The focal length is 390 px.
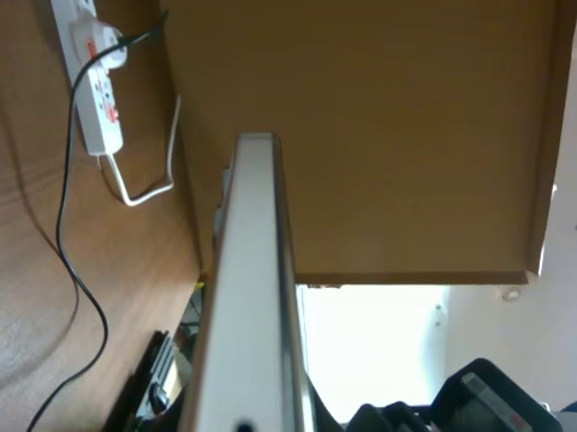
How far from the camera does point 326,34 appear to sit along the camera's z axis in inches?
30.07

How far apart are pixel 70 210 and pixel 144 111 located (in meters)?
0.295

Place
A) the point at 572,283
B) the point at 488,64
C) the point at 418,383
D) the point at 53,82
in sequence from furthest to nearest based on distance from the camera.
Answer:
the point at 418,383 → the point at 572,283 → the point at 488,64 → the point at 53,82

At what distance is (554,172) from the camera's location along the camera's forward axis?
0.817 m

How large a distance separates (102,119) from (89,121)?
1.6 cm

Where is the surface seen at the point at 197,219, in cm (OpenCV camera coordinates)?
(-22.3, 0.7, 93.9)

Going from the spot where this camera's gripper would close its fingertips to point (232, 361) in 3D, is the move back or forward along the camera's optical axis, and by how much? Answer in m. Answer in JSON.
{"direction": "back", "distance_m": 0.022}

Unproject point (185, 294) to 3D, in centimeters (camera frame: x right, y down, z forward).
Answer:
(-22.3, 17.0, 83.0)

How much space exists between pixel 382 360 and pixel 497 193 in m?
2.393

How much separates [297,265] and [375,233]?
0.203 m

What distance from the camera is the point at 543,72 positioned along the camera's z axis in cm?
77.3

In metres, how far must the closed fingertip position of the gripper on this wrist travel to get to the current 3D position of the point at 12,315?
0.336

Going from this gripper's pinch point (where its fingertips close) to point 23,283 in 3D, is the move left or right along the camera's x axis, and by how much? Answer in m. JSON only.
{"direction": "left", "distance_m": 0.238}

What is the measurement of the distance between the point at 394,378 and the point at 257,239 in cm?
327.1

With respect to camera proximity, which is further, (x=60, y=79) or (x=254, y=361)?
(x=60, y=79)

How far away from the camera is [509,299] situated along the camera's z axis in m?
2.807

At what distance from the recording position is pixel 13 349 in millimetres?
325

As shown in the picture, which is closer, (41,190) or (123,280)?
(41,190)

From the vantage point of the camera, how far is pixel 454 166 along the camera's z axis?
84.7 cm

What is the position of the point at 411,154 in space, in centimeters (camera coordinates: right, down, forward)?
(25.6, -13.0, 84.2)

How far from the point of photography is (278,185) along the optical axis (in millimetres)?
124

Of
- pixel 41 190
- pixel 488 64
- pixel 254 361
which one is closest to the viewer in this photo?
pixel 254 361

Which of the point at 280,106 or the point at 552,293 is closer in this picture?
the point at 280,106

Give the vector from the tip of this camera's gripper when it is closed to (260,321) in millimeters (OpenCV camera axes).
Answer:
(3, -12, -14)

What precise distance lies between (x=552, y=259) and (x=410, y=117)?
95.67 inches

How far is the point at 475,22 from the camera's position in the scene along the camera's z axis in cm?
74.5

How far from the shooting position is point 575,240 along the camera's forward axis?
2619mm
